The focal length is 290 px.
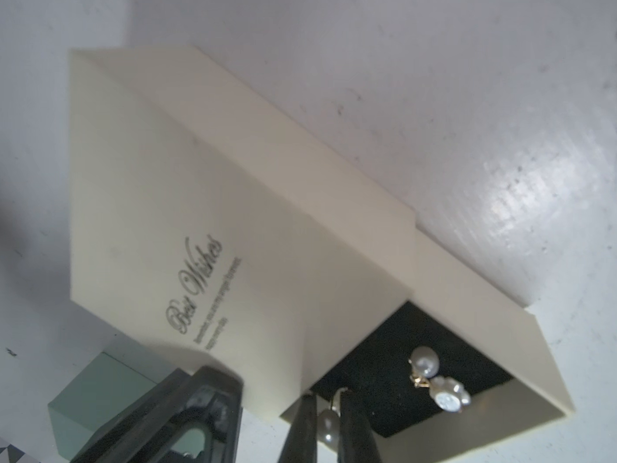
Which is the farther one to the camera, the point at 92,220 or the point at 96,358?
the point at 96,358

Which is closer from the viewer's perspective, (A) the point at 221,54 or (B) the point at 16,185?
(A) the point at 221,54

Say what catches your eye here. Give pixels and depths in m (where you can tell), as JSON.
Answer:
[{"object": "jewelry box", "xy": [168, 189], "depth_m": 0.065}, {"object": "pearl earring", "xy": [326, 430]}]

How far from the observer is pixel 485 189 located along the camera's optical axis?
82mm

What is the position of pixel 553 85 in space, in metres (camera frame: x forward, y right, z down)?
(0.067, 0.054, -0.030)

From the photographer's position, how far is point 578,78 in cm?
6.6

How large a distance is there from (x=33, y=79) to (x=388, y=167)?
0.121m

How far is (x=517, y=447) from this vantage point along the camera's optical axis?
0.443 feet

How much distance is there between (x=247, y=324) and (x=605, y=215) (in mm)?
98

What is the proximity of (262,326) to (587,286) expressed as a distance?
9.6 cm

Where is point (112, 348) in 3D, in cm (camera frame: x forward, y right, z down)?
(18.2, -12.4, 6.9)

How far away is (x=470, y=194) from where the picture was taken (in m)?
0.084

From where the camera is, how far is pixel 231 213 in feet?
0.209

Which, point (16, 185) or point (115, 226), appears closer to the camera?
point (115, 226)

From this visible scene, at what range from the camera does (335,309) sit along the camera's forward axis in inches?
2.76

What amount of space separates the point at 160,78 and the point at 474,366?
114 millimetres

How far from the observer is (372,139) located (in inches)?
3.23

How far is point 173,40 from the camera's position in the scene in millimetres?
80
